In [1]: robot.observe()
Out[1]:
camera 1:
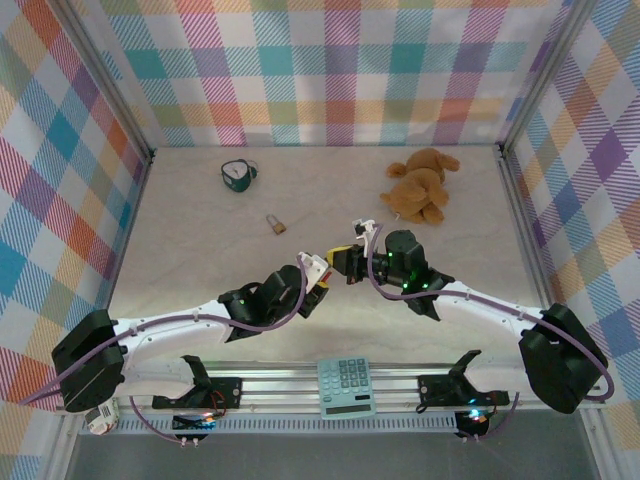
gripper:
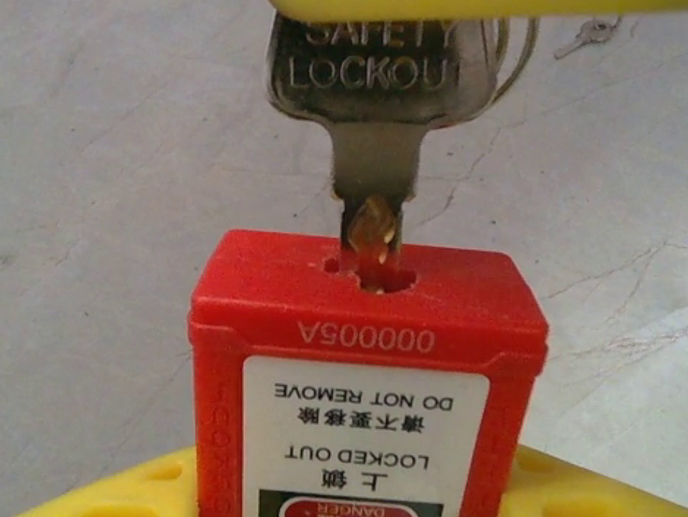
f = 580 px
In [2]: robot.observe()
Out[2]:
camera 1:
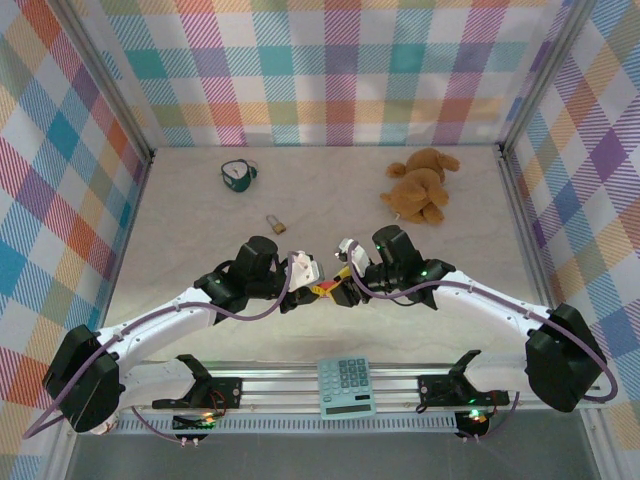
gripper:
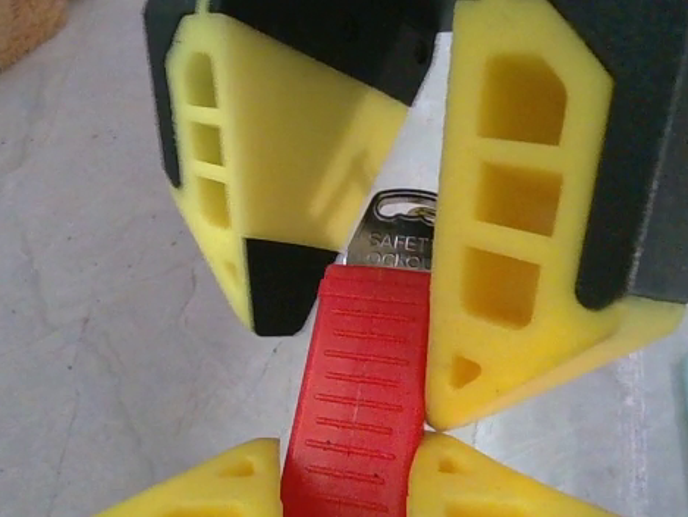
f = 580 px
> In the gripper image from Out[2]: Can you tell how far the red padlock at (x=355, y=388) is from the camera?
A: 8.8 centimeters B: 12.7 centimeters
A
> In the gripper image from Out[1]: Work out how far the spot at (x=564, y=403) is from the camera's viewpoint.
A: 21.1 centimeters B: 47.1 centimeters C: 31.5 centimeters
A
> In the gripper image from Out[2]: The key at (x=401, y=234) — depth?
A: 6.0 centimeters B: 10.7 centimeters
B
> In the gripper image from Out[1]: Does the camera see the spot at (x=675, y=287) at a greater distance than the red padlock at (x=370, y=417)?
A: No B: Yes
B
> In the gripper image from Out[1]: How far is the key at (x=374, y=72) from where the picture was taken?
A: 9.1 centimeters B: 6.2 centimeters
B
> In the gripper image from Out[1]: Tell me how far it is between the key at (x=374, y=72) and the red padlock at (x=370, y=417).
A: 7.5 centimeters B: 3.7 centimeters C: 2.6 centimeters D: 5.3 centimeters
B
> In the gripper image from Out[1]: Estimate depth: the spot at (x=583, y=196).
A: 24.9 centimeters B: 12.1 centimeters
A
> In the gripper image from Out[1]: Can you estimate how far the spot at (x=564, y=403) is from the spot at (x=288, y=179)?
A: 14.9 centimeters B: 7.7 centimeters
A
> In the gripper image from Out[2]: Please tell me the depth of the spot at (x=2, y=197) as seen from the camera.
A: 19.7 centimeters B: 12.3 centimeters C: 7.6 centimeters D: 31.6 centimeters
D
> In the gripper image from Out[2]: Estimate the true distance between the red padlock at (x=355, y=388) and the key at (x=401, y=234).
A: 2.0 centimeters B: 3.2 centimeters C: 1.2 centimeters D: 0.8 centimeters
B
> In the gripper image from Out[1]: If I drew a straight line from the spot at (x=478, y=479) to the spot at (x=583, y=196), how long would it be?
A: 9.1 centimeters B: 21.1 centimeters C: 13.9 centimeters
B
